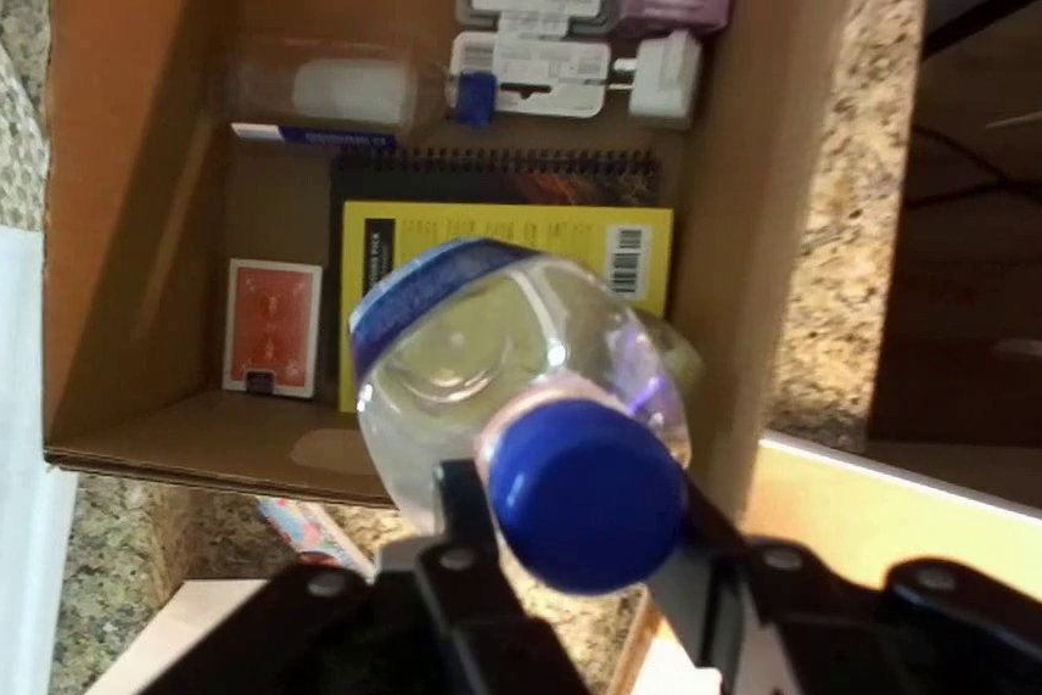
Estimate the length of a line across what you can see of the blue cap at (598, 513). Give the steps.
Physical size: about 3.6 cm
Endpoints: (520, 411), (647, 576)
Size in pixels = sqrt((647 - 520)^2 + (576 - 411)^2) = 208 px
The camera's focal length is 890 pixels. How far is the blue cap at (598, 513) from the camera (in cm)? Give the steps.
Distance from the camera = focal length * physical size / size in pixels = 890 * 3.6 / 208 = 15.4 cm
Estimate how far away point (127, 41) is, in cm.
44.0
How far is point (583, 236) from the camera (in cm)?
56.6
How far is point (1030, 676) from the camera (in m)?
0.104
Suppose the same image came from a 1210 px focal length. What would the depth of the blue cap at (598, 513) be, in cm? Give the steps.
Distance from the camera = focal length * physical size / size in pixels = 1210 * 3.6 / 208 = 20.9 cm
